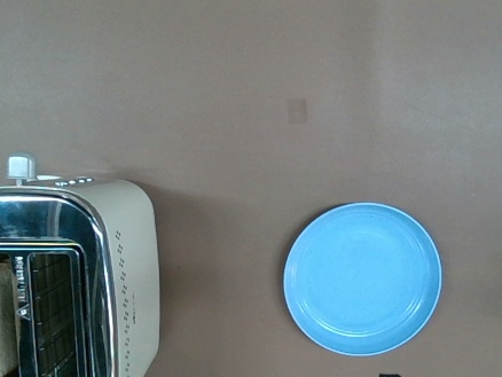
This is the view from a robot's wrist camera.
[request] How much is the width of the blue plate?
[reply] Approximately 19.7 cm.
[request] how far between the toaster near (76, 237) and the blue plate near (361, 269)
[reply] roughly 34.2 cm
